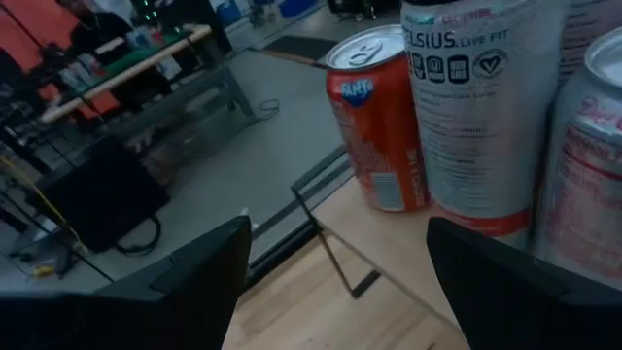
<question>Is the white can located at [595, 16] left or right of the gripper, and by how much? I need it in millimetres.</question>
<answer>right by 110</answer>
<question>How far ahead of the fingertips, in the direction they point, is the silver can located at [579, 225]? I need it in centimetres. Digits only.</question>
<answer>1.3</answer>
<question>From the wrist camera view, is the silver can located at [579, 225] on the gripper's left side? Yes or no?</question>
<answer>No</answer>
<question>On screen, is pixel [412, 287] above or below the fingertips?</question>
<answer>Below</answer>
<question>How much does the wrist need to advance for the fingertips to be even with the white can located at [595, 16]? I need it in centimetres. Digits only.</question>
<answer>5.3</answer>
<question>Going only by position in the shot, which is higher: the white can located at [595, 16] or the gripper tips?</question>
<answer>The white can located at [595, 16]</answer>
